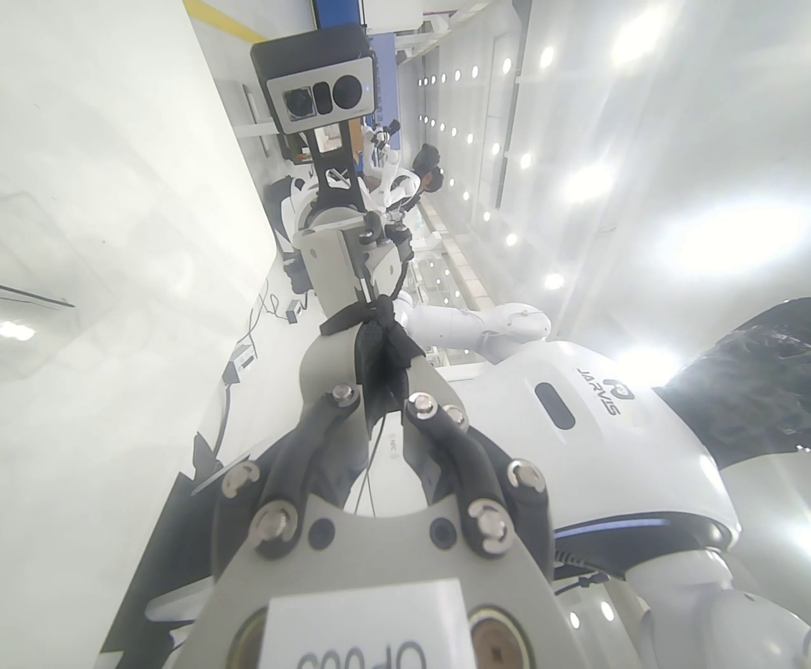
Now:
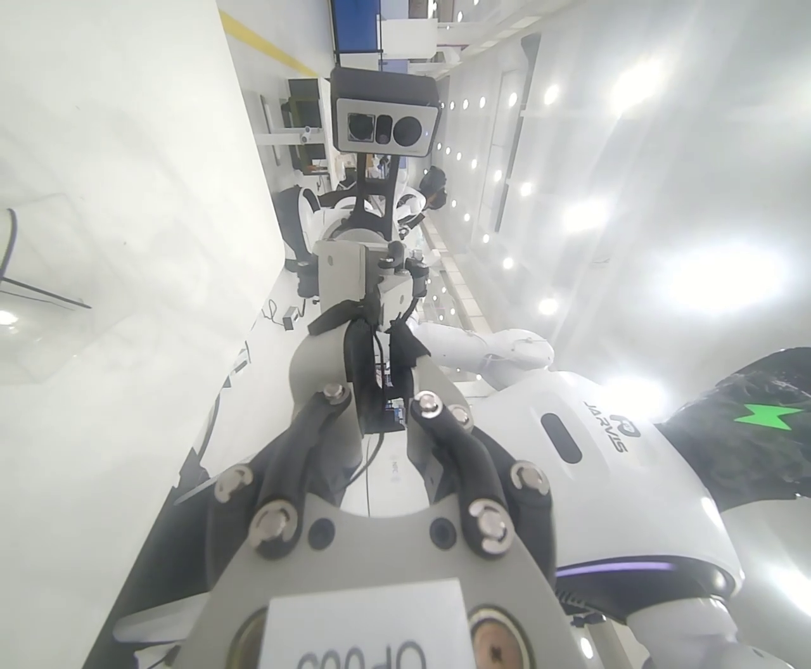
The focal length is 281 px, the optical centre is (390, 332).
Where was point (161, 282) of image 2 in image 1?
[145, 278]
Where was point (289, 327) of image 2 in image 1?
[293, 320]
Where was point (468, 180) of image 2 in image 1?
[465, 156]
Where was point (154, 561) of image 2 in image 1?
[174, 547]
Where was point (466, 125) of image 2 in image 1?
[459, 98]
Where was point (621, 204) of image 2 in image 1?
[625, 169]
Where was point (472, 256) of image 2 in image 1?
[474, 235]
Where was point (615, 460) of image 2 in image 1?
[608, 423]
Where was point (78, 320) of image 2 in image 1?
[62, 319]
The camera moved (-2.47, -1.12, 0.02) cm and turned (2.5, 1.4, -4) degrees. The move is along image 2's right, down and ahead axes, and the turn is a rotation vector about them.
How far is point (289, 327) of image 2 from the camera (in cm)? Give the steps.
Same point in image 1: (293, 320)
Lens distortion: small
Corrected for the turn = (293, 320) rotated by (-2.5, -1.4, 4) degrees = (286, 325)
Parallax in x = 286 − 289 = -3 px, too small to triangulate
Estimated depth ≈ 244.5 cm
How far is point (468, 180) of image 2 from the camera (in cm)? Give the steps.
Same point in image 1: (465, 156)
Lens distortion: small
Corrected for the turn = (465, 156) rotated by (-2.5, -1.4, 4) degrees = (467, 179)
Parallax in x = 467 − 468 = -1 px, too small to triangulate
Estimated depth ≈ 649.0 cm
